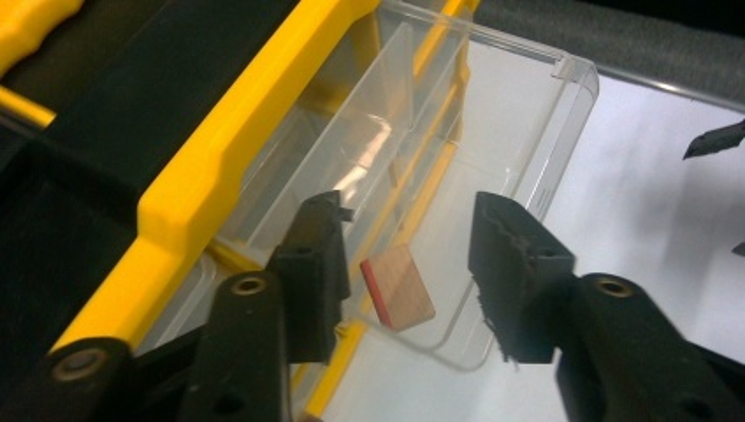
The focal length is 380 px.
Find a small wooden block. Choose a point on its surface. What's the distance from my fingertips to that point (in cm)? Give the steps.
Where the fingertips would meet: at (405, 236), depth ≈ 11.4 cm
Small wooden block: at (405, 308), depth ≈ 17.4 cm
Forward = object depth − fingertip depth = 17.4 − 11.4 = 6.0 cm
Right of the fingertips ≈ 0.5 cm
Down from the fingertips ≈ 3.7 cm
Straight-line distance = √(forward² + right² + down²) = √(6.0² + 0.5² + 3.7²) = 7.1 cm
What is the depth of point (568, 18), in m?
1.34
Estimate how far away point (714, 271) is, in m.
0.37
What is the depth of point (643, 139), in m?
0.44
